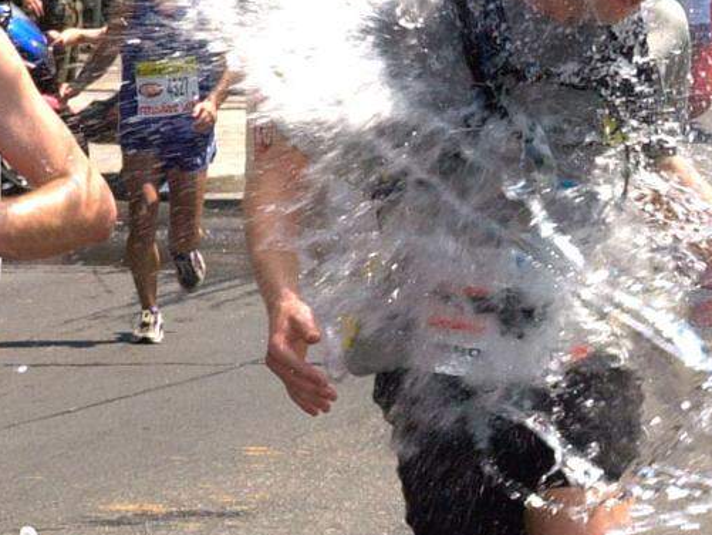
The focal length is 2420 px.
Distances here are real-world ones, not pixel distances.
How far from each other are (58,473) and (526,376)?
4552 mm

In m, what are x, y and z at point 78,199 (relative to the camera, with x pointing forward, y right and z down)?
(3.76, -0.42, -0.10)

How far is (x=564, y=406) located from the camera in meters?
3.75

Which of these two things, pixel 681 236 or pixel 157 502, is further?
pixel 157 502

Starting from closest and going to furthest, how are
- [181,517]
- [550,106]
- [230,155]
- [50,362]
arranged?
[550,106] → [181,517] → [50,362] → [230,155]

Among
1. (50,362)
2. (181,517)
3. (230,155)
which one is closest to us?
(181,517)

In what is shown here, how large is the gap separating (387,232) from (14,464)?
14.8 feet

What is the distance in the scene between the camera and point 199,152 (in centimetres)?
1068

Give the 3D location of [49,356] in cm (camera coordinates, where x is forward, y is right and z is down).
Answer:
(1028, -129, 37)

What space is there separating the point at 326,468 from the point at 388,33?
4348 mm

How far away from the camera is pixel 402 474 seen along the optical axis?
3.81m

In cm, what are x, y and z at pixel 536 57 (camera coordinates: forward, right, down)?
(376, 28, -33)

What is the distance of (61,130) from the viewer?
3.79m

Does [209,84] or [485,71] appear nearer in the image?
[485,71]

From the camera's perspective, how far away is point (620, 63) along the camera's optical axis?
3794 mm

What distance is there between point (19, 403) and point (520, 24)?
227 inches

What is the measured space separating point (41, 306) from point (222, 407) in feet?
8.62

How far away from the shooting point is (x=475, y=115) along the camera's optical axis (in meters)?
3.79

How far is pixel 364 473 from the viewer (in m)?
8.11

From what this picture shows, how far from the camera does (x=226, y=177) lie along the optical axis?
52.5ft

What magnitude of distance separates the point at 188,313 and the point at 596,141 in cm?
774

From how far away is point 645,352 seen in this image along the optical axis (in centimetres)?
398

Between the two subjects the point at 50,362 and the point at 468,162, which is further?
the point at 50,362
